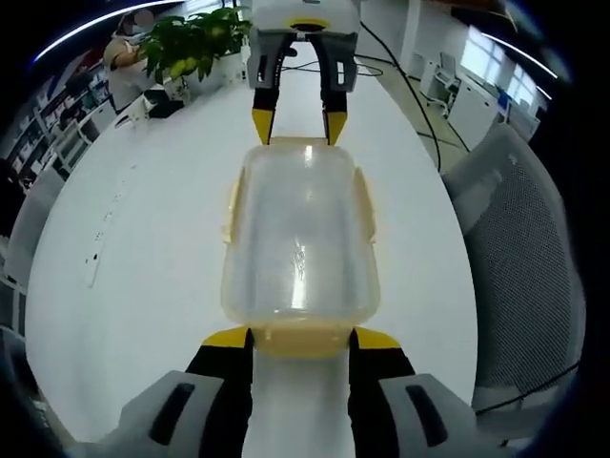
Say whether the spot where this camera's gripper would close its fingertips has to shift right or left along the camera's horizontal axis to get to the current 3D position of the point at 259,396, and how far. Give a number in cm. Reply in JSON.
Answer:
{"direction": "left", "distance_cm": 3.8}

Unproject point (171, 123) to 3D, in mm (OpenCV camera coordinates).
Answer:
(-337, -288, 379)

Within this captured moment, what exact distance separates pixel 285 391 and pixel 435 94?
370.9cm

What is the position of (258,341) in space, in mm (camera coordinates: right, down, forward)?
(-26, 63, 108)

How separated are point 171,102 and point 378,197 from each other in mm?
659

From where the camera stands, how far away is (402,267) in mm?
208

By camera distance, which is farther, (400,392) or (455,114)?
(455,114)

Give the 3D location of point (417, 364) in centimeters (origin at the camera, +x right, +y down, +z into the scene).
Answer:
(12.2, 13.6, 15.5)

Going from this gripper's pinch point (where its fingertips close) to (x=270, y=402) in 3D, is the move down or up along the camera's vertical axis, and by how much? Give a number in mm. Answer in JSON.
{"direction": "down", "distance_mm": 107}

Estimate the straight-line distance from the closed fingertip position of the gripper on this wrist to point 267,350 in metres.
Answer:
0.032

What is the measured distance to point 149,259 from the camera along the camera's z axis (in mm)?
209

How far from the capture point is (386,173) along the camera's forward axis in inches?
10.96

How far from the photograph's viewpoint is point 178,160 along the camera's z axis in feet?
0.976

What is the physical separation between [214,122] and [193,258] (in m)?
0.309

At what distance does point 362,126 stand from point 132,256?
1.486 ft

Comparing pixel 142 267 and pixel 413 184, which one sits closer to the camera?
pixel 142 267

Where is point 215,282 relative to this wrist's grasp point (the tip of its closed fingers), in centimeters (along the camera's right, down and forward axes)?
(-9.0, 0.0, 7.5)

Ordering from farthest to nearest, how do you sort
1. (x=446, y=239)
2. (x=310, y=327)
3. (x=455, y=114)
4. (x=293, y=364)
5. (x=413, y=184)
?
(x=455, y=114)
(x=413, y=184)
(x=446, y=239)
(x=293, y=364)
(x=310, y=327)

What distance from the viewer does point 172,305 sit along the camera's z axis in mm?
183

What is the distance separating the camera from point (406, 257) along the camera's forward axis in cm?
21.5

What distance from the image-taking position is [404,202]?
9.95 inches

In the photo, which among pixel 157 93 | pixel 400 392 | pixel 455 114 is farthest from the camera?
pixel 455 114

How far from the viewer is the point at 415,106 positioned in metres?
2.120

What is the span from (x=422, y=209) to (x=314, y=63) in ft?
2.481

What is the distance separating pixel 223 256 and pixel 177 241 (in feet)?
0.235

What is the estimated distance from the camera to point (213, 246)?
0.719ft

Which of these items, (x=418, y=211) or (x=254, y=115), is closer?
(x=254, y=115)
